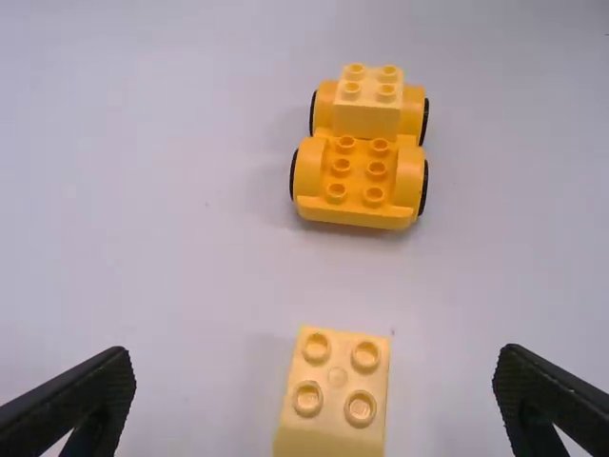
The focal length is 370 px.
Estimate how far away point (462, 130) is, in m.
0.217
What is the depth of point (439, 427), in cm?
12.7
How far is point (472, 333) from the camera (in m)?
0.146
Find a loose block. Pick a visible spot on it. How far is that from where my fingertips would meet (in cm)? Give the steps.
Where the fingertips would meet: pixel (314, 367), depth ≈ 9.5 cm
Loose block: pixel (333, 441), depth ≈ 10.8 cm
Forward = object depth - fingertip depth = 10.8 - 9.5 = 1.3 cm
Right of the fingertips ≈ 0.6 cm
Down from the fingertips ≈ 2.7 cm
Distance = √(forward² + right² + down²) = √(1.3² + 0.6² + 2.7²) = 3.1 cm
